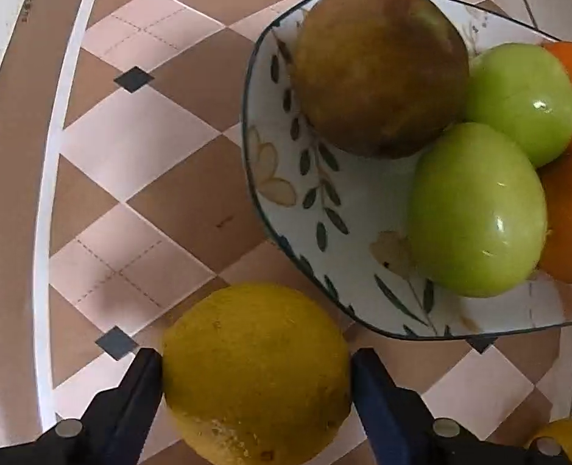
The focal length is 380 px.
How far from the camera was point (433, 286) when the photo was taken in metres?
0.144

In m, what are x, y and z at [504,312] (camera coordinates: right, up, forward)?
(0.094, -0.032, 0.137)

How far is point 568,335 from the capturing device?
0.165 metres

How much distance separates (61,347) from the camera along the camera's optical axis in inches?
5.38

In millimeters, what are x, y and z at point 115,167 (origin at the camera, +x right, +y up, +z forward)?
(-74, 29, 149)

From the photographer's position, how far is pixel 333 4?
106mm

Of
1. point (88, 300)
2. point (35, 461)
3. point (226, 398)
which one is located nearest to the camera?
point (35, 461)

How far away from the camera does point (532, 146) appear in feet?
0.383

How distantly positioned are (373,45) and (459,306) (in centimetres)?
10.3

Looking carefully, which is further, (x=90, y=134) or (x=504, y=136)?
(x=90, y=134)

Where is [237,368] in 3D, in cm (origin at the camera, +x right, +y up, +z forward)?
(-1.3, -3.7, 9.6)

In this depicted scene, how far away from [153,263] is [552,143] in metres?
0.169

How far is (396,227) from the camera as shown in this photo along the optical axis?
151 mm

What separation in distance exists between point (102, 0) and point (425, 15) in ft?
0.549

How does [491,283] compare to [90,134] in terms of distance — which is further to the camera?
[90,134]

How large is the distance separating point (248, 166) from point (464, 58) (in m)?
0.086

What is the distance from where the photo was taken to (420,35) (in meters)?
0.099

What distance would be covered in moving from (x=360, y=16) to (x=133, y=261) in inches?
4.96

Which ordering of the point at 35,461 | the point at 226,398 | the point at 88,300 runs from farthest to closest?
the point at 88,300, the point at 226,398, the point at 35,461

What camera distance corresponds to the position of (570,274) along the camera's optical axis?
12.0 cm

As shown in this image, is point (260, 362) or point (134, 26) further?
point (134, 26)

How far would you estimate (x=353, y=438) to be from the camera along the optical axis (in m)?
0.146

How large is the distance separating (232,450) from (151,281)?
0.078 m
